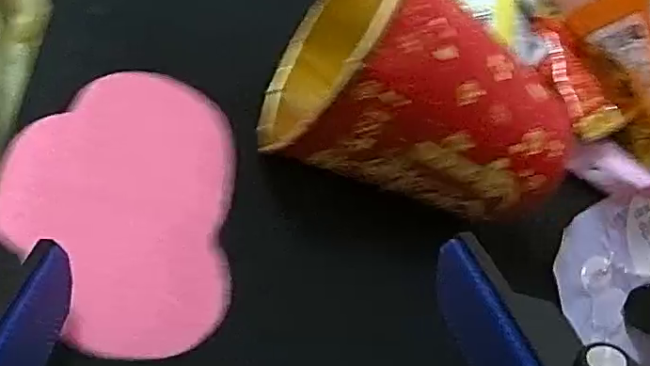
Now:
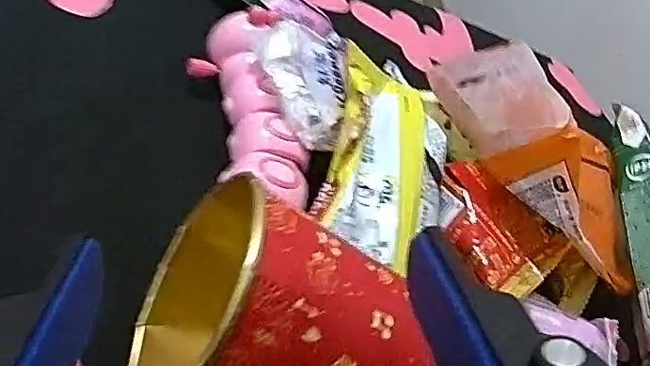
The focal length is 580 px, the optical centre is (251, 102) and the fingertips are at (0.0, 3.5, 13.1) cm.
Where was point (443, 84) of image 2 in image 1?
out of view
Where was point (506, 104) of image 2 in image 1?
out of view
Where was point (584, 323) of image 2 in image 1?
out of view
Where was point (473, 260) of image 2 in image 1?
[559, 94]
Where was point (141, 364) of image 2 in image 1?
[289, 83]
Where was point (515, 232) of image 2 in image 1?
[595, 76]
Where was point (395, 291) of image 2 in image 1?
[510, 57]
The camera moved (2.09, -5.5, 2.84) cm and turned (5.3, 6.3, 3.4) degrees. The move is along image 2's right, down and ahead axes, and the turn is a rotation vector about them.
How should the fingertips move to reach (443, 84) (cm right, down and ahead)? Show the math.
Same point in image 1: out of view, so can't triangulate
Depth by eye ≈ 28.5 cm
Right of the camera ≈ 9.8 cm
Down from the camera ≈ -0.9 cm
From the fingertips = (right, down, depth) - fingertips = (9.8, -0.9, 28.5) - (0.0, 3.5, 13.1) = (9.8, -4.4, 15.4) cm
Between the fingers? no
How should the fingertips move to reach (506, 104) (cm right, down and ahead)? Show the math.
Same point in image 1: out of view, so can't triangulate
Depth by eye ≈ 24.3 cm
Right of the camera ≈ 11.5 cm
Down from the camera ≈ 0.1 cm
From the fingertips = (right, down, depth) - fingertips = (11.5, 0.1, 24.3) - (0.0, 3.5, 13.1) = (11.5, -3.4, 11.2) cm
Between the fingers? no
